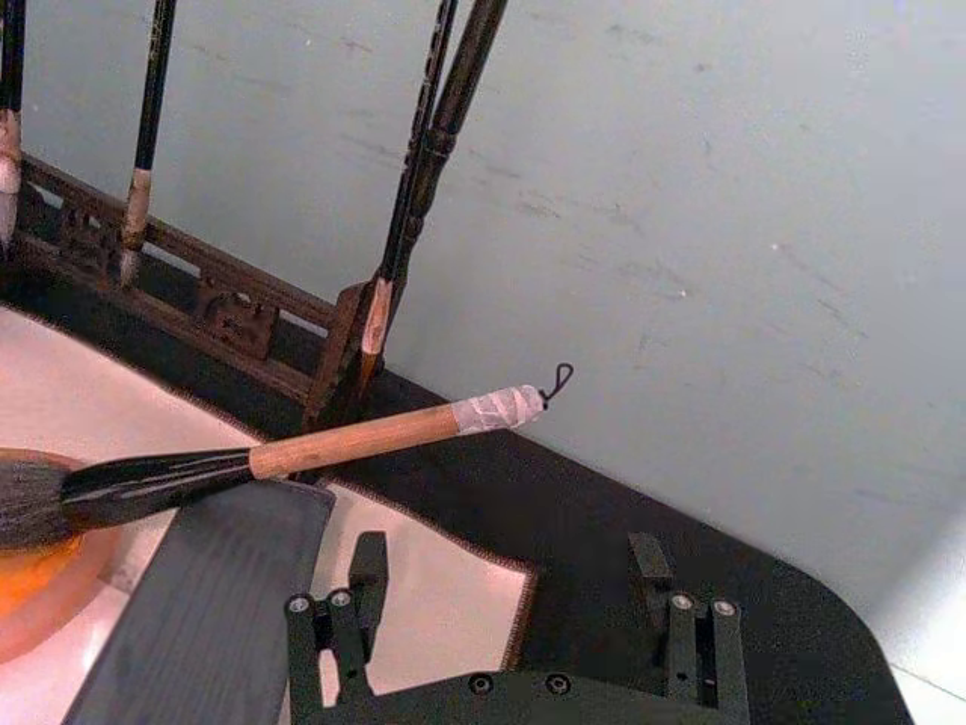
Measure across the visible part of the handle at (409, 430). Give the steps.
Physical size ≈ 11.6 cm
Endpoints: (251, 467), (542, 400)
Size in the image = √((542 − 251)² + (467 − 400)²) = 299 px
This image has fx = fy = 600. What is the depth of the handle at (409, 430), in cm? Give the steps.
Depth = focal length × physical size ÷ size in the image = 600 × 11.6 ÷ 299 = 23.3 cm
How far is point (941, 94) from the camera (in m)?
0.330
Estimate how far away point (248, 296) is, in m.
0.319
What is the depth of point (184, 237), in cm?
31.1
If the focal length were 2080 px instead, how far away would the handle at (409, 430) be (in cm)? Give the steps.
Depth = focal length × physical size ÷ size in the image = 2080 × 11.6 ÷ 299 = 80.7 cm
